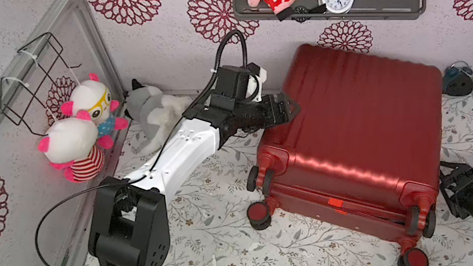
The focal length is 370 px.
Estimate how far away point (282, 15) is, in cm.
88.1
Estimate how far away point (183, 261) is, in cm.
88.5
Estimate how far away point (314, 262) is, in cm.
88.5
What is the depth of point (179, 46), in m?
1.14
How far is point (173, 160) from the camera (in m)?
0.56
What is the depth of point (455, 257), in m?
0.89
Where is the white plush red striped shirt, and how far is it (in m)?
(68, 144), 0.867 m
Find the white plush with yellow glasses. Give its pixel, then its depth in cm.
(90, 100), 95.2 cm
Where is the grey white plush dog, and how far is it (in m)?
(146, 105), 1.076 m
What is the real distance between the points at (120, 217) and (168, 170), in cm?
9.8
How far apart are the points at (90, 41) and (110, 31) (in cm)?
6.3
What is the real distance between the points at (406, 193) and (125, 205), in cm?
52.9
